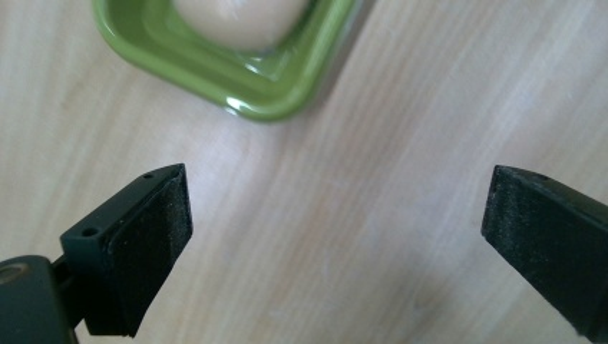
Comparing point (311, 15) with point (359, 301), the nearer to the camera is point (311, 15).
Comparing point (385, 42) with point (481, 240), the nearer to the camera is point (385, 42).
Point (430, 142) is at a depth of 15.6 cm.
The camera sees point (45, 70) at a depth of 15.8 cm.
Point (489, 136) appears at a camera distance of 15.4 cm.
